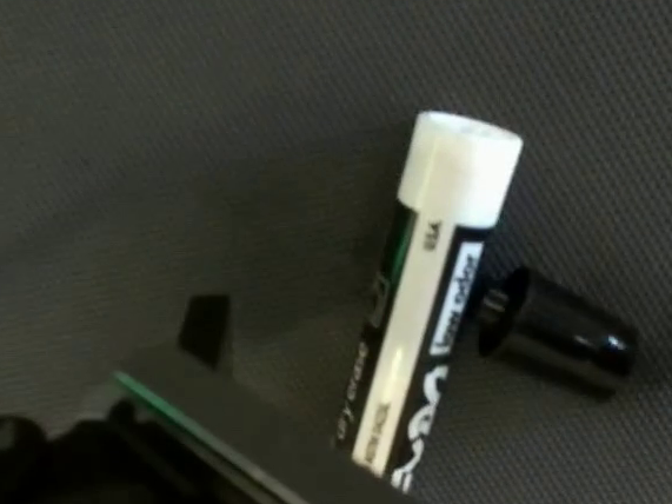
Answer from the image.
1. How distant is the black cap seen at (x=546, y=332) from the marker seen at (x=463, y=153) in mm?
roughly 43 mm
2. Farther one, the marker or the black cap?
the black cap
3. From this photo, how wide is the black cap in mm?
roughly 17 mm
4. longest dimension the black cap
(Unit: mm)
roughly 30 mm
